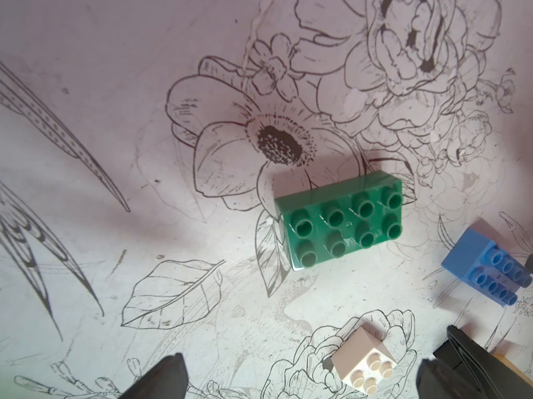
> Could you check whether the gripper is right or left of the dark green brick at [336, 219] in this image?
left
> Gripper needs clearance from the white square brick at [362, 359]. Right or left?
left
> In the image, should the dark green brick at [336, 219] move up or down to reach the white square brick at [362, 359]?
down
